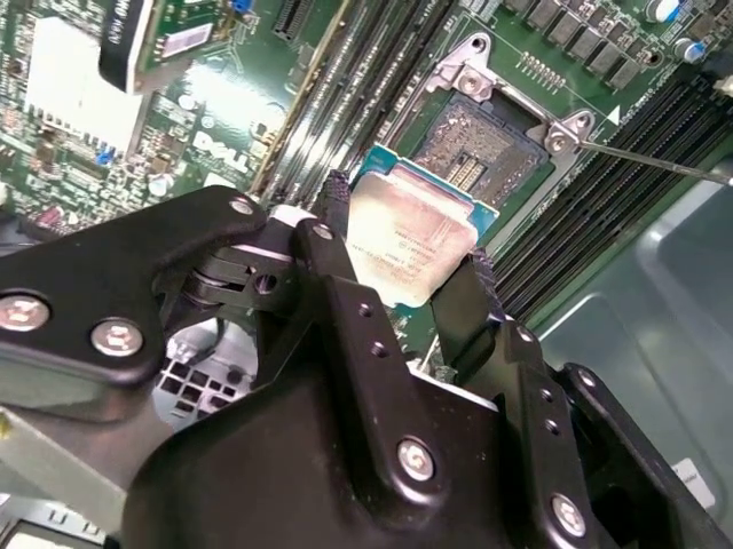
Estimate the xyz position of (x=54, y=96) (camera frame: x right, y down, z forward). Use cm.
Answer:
(-13.3, -7.6, 19.3)

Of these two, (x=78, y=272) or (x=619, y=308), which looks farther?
(x=619, y=308)

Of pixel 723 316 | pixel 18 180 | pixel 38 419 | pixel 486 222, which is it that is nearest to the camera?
pixel 38 419

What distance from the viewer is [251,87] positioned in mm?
193

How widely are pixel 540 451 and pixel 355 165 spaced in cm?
15.6

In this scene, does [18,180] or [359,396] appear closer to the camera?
[359,396]

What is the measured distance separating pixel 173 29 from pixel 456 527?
14.0 cm

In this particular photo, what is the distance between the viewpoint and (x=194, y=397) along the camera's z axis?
29.1cm

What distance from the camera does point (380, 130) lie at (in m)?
0.199

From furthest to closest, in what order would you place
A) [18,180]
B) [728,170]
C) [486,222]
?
1. [18,180]
2. [728,170]
3. [486,222]

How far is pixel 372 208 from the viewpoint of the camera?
140mm

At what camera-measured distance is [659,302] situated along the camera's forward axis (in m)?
0.195

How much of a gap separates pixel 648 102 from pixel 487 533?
0.189 metres

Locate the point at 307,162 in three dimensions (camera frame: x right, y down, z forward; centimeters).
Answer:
(-2.6, -5.0, 20.7)

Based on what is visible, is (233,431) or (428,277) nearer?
(233,431)

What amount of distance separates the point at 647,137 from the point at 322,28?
14.3 cm

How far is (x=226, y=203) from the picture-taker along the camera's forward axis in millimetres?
103

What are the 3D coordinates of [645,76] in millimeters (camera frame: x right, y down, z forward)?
(113, -79, 180)

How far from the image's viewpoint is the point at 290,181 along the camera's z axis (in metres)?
0.211

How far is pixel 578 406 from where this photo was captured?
10.6cm

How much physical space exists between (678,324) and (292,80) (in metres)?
0.188

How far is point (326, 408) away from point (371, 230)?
82 millimetres

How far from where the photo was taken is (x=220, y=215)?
98mm
